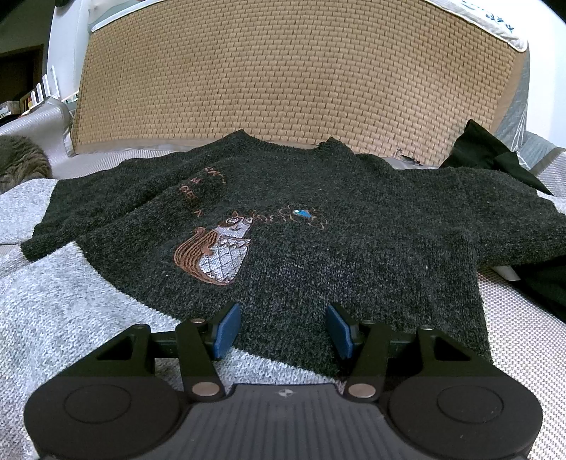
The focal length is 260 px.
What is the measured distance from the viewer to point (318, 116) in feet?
1.501

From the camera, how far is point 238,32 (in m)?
0.410

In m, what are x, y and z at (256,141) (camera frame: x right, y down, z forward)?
(-0.042, -0.209, 0.474)

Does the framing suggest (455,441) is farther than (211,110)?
No

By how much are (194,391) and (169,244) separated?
0.174m

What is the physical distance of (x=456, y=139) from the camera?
1.296 feet

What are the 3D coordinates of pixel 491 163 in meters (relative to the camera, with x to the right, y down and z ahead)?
(0.374, -0.154, 0.336)

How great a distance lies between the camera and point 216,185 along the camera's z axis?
296mm

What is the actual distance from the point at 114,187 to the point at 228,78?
33.5cm

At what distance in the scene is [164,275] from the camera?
0.182m

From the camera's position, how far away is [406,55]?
0.362 metres

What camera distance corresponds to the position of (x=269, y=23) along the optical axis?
391 millimetres

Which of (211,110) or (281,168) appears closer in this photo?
(281,168)

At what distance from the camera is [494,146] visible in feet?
1.101

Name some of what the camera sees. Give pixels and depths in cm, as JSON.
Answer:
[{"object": "woven headboard", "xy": [283, 78], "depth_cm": 44.0}, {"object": "dark knit sweater", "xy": [318, 219], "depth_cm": 24.2}, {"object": "black garment", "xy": [488, 152], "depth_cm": 34.4}]

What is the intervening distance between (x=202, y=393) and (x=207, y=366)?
0.038 ft

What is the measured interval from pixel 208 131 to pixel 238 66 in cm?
15.7

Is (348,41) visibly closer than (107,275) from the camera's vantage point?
No
